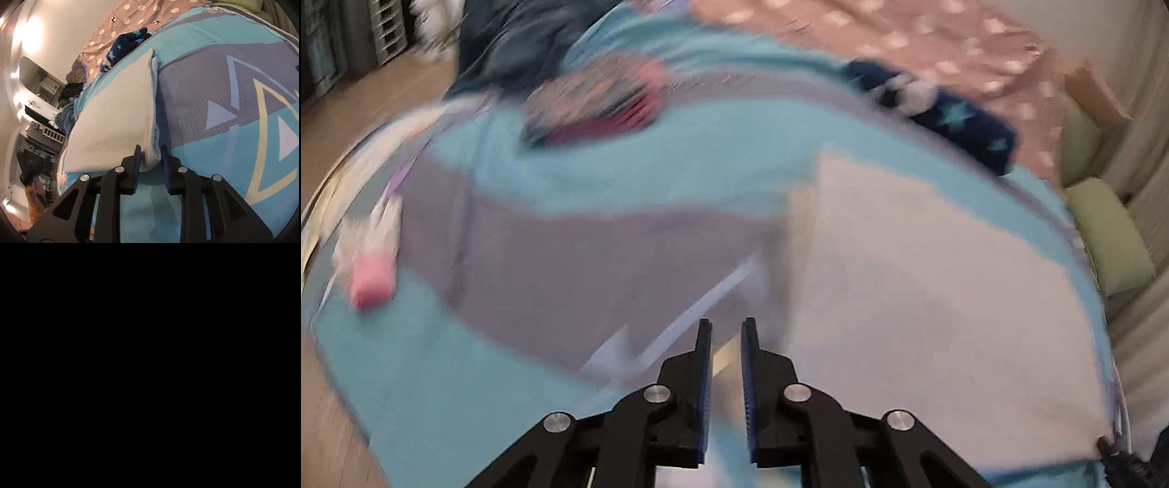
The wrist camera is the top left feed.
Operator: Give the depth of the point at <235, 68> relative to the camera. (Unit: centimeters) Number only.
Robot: 11.7
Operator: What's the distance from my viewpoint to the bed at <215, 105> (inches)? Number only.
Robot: 4.5
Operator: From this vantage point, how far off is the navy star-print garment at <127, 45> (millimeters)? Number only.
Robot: 418
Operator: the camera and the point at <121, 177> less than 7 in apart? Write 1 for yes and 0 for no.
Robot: 1
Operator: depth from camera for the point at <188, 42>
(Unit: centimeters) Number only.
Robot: 20.9
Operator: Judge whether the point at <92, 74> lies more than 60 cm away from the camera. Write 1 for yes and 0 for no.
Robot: 1
